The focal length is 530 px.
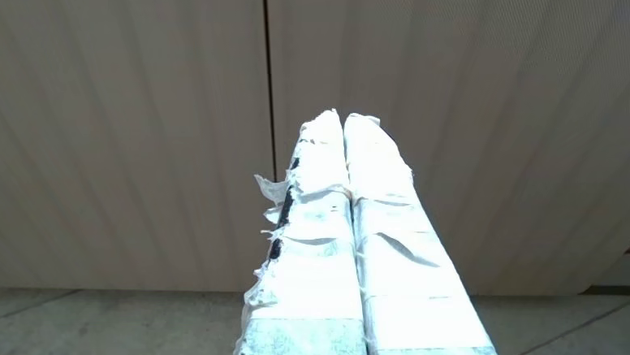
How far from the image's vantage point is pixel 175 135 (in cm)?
46.2

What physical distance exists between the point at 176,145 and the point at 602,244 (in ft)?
1.63

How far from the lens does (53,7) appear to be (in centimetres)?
35.2

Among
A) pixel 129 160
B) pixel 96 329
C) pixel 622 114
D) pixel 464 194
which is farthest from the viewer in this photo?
pixel 96 329

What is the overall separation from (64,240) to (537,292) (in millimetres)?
620

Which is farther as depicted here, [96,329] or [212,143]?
[96,329]

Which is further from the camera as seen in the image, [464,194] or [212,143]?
[464,194]

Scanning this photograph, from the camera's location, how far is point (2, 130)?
1.497 feet

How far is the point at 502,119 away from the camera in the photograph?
1.478ft

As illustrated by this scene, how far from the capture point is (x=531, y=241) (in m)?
0.62

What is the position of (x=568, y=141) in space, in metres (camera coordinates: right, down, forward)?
(0.225, -0.032, 0.474)

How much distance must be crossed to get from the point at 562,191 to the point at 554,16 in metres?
0.23

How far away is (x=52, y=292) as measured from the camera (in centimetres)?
78.2

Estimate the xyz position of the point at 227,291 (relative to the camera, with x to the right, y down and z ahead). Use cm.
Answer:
(-12.1, 15.8, 73.6)

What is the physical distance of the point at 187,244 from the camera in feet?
2.05

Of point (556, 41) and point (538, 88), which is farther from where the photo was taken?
point (538, 88)

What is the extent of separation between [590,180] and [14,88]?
52.8cm

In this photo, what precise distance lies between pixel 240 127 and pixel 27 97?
0.18m

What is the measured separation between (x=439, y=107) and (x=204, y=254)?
1.147 ft

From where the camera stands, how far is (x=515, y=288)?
0.73 meters

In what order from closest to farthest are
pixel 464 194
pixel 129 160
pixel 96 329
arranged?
pixel 129 160 < pixel 464 194 < pixel 96 329

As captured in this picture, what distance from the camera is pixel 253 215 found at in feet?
1.89

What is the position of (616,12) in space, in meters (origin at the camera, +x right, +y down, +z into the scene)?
(0.205, -0.112, 0.362)
